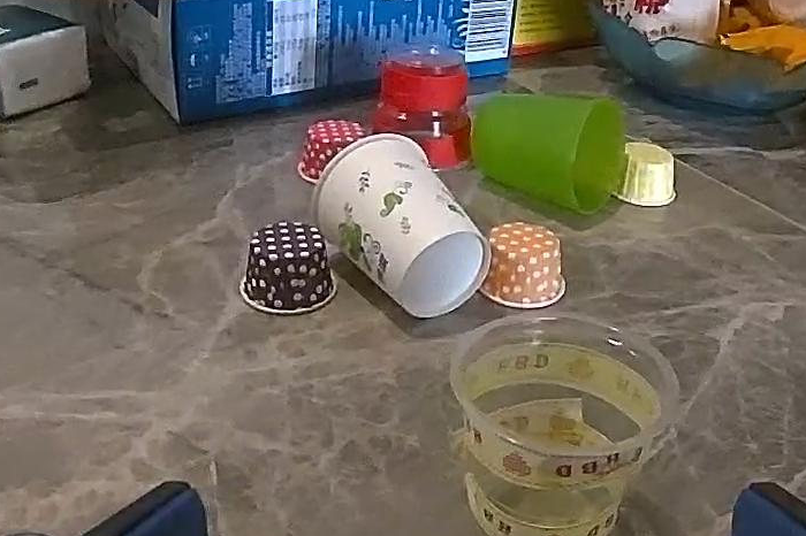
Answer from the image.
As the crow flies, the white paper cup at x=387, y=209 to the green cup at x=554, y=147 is 5 inches.
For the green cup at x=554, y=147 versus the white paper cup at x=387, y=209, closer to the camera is the white paper cup.
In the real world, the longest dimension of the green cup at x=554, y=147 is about 4 inches.
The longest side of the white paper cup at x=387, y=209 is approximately 4 inches.
